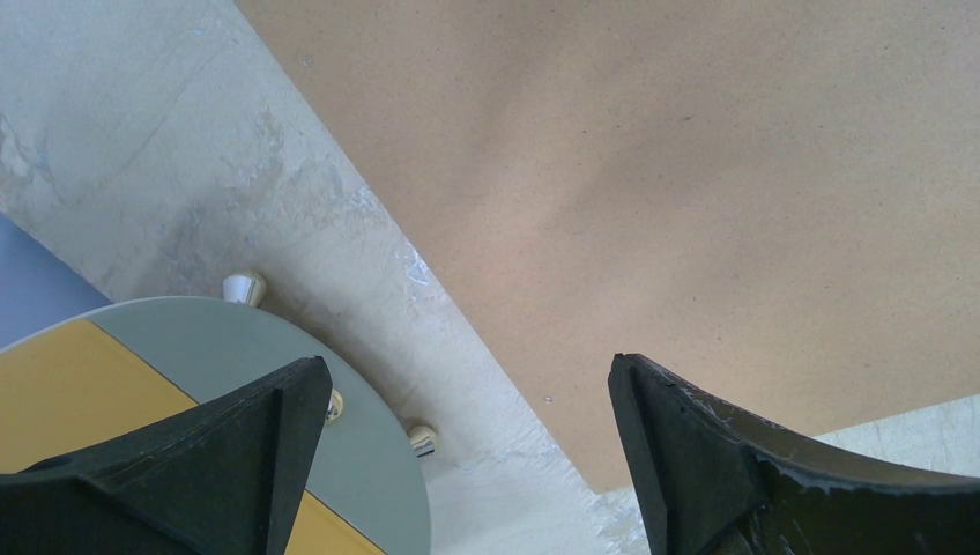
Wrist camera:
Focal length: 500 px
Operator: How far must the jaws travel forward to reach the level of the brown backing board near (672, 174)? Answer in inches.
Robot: 4.5
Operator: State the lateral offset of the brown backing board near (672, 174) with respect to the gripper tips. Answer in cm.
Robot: right: 9.0
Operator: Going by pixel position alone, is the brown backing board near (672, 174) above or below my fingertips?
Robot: above
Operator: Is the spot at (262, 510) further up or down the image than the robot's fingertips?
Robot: down
